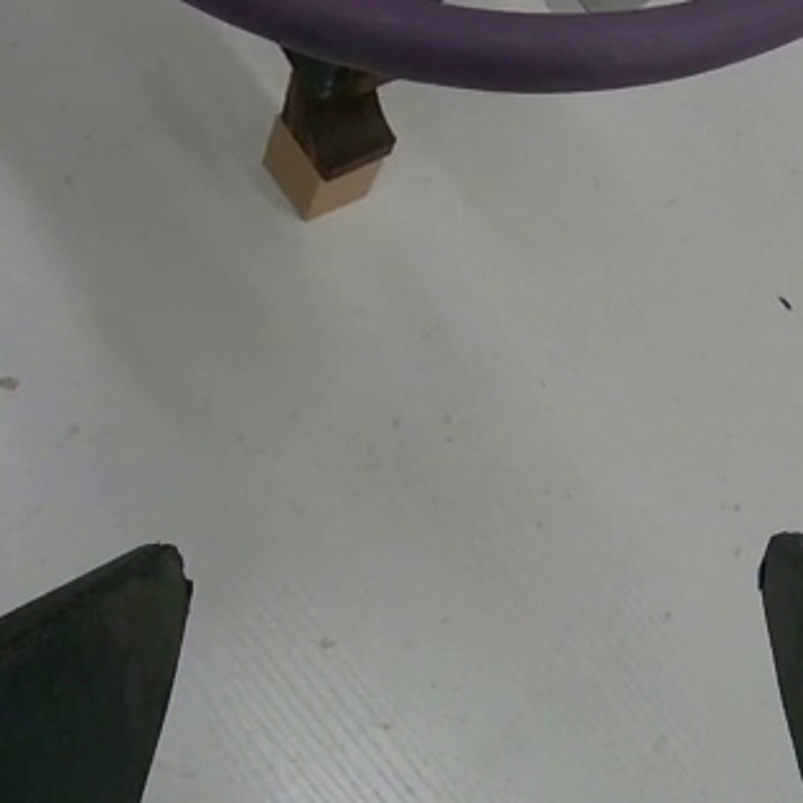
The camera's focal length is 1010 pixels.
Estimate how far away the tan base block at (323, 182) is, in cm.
37.0
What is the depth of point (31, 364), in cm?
31.8
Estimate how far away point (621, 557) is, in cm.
37.8
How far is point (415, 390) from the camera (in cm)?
36.9
